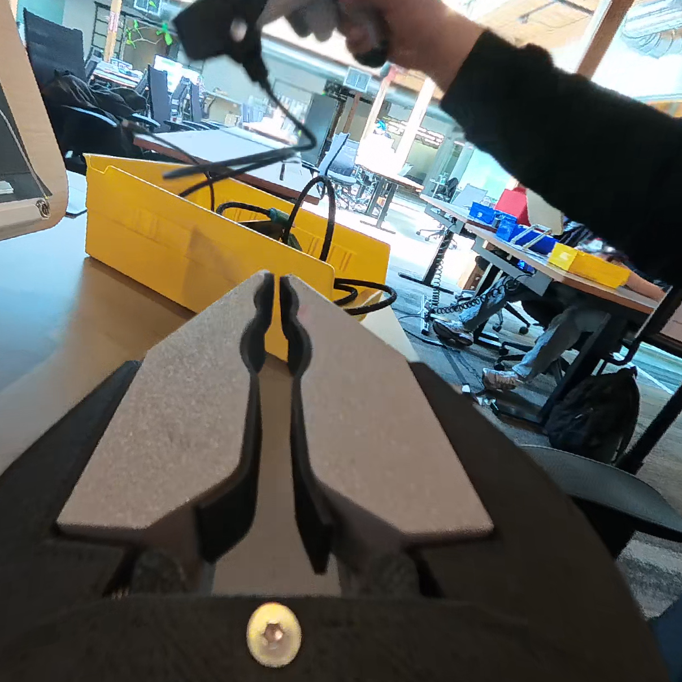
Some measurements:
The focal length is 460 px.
The image puts the point at (x=433, y=544) at a depth of 6.7 centimetres.
Between the point at (x=65, y=114) and the point at (x=597, y=194), the nearer to the camera turns out to be the point at (x=597, y=194).
The camera's distance to the point at (x=326, y=165) comes out to 423.9 centimetres.
The vector from the point at (x=65, y=114) to the point at (x=556, y=261) has a length of 237.3 centimetres.
From the lens, the point at (x=487, y=116) is about 45.2 centimetres away.
Comparing how far the point at (x=543, y=461) and the point at (x=556, y=261) are from the camera, the nearer is the point at (x=543, y=461).
